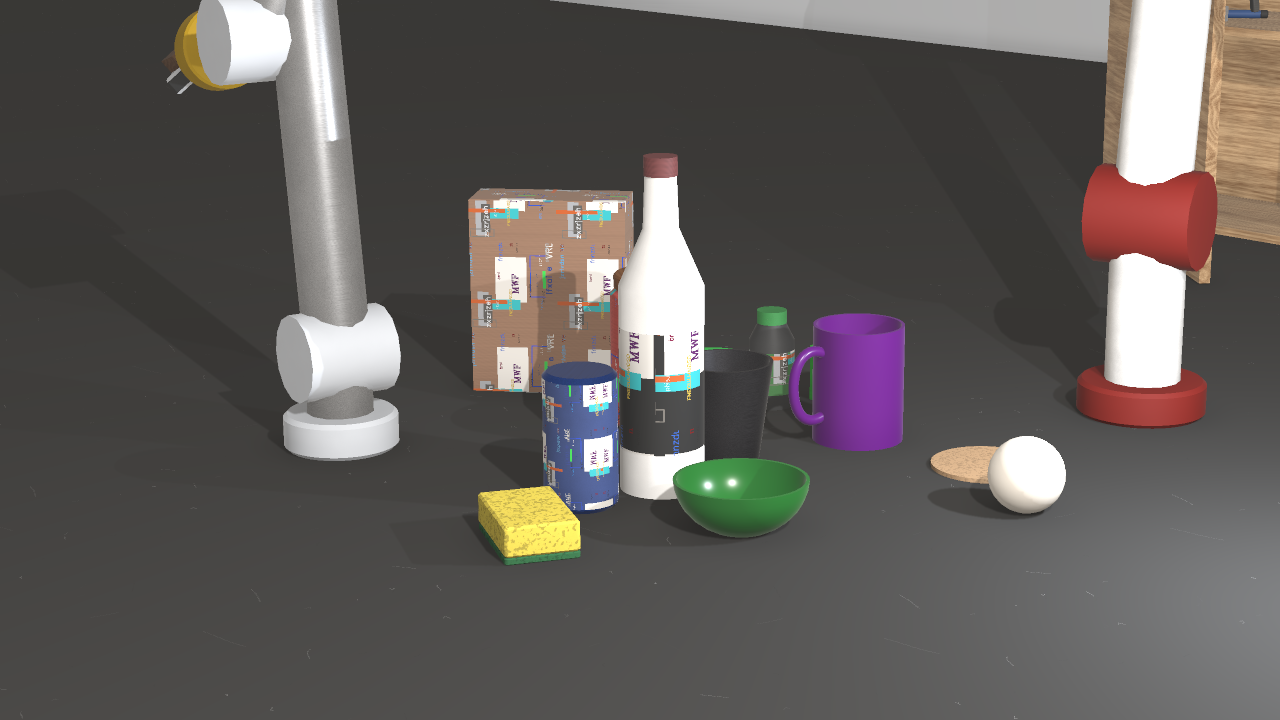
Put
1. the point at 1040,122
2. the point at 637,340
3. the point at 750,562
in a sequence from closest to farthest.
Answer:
the point at 750,562 → the point at 637,340 → the point at 1040,122

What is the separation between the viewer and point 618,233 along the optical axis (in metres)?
2.32

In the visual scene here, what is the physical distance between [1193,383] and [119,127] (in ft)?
7.82

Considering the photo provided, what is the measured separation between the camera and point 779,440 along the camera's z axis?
7.232ft

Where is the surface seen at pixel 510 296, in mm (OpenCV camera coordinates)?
(-133, -65, 2352)

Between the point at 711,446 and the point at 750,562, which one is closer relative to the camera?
the point at 750,562

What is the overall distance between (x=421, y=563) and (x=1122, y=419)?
0.75 meters

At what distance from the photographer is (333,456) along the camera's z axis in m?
2.15

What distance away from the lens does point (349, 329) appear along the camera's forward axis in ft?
7.04

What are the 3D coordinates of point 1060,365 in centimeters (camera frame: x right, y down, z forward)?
(45.1, 0.6, 246.3)

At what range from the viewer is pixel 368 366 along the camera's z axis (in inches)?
84.73

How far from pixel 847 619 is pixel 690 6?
13.478 feet

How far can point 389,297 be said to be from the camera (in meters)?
2.79

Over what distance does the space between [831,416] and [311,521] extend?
0.51 meters

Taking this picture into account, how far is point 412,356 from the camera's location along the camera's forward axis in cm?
252.2

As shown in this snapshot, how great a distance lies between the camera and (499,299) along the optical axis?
2355 mm

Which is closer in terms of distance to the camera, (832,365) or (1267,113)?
(832,365)
